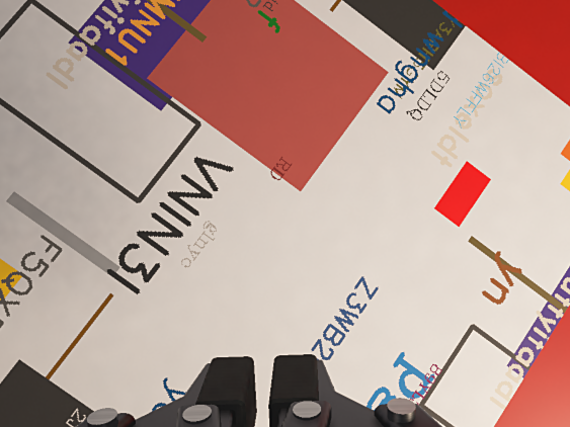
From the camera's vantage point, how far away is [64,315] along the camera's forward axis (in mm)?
148

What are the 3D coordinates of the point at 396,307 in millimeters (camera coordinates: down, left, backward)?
(28, -34, -155)

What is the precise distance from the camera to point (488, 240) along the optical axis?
159 mm

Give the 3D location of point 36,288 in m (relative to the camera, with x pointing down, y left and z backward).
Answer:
(0.021, 0.069, -0.148)

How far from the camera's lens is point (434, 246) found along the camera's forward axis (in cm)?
15.7

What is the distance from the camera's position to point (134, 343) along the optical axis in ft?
0.49

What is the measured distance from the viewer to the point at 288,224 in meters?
0.15

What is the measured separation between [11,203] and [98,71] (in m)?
0.04

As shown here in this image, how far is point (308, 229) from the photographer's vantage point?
0.15 metres

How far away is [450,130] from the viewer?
16.1cm

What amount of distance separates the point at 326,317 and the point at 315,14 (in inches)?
3.67

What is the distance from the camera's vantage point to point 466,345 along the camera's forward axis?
0.16m

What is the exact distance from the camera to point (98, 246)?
15.0cm

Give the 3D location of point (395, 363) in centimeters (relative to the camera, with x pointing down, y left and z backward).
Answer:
(4.5, -3.3, -15.4)
